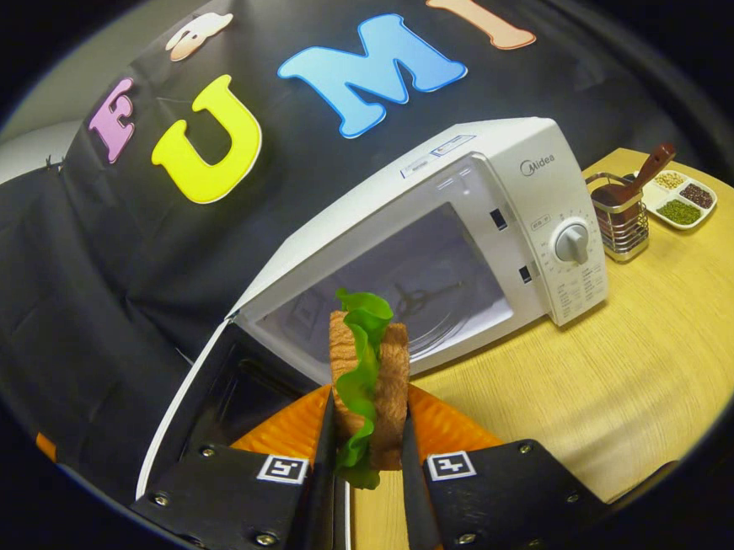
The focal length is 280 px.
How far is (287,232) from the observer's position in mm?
586

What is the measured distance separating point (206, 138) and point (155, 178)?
21.3 centimetres

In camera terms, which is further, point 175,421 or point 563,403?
point 563,403

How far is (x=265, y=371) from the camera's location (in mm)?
275

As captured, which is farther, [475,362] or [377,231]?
[475,362]

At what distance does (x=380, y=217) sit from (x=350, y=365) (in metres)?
0.14

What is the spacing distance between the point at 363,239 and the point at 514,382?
0.24 m

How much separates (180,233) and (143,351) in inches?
20.03

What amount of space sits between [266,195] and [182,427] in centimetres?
53.5

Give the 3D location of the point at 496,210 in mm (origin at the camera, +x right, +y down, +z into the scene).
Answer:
(108, -60, 201)

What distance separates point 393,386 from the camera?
0.11 metres

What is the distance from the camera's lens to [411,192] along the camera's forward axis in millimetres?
202

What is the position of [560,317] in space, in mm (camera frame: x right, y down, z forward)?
(221, 55, 248)

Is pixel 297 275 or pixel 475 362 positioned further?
pixel 475 362

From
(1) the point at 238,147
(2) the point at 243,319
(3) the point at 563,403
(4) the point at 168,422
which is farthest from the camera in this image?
(1) the point at 238,147

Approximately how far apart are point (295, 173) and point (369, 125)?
0.639 feet

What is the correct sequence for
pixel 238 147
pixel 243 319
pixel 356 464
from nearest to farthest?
1. pixel 356 464
2. pixel 243 319
3. pixel 238 147

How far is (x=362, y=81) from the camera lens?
0.43 metres

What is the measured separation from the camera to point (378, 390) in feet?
0.37

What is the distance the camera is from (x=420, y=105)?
17.54 inches

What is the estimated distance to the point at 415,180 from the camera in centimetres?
21.0

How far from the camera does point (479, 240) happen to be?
8.86 inches

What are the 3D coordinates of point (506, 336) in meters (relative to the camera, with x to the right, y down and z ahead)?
(0.182, 0.092, 0.312)
